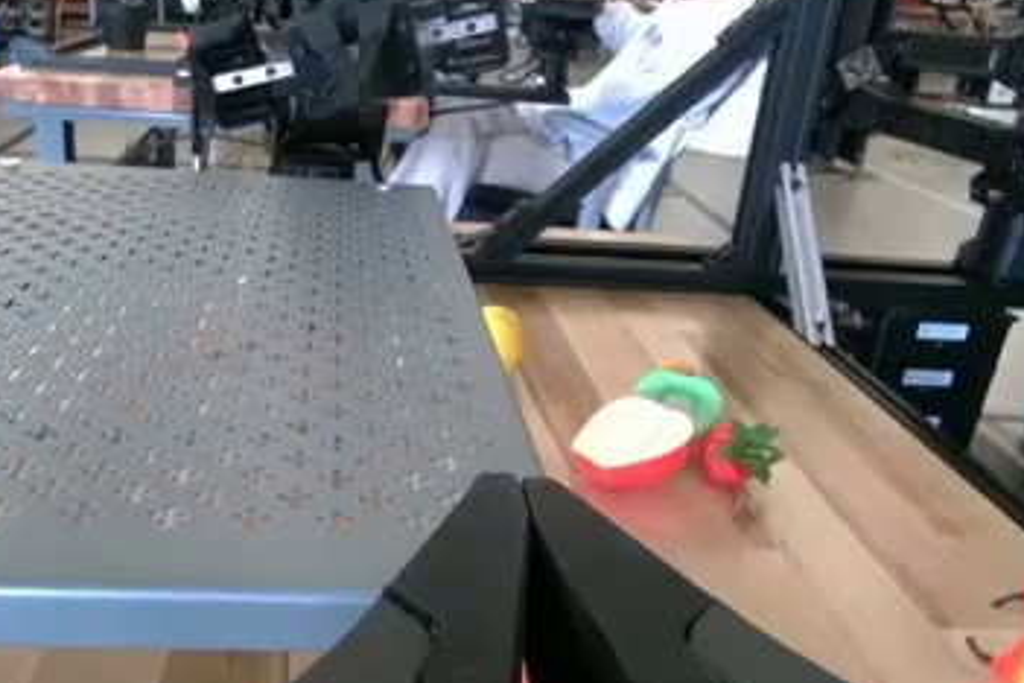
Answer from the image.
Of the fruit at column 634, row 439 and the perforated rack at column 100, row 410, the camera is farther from the fruit.
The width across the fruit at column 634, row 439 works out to 60 millimetres.
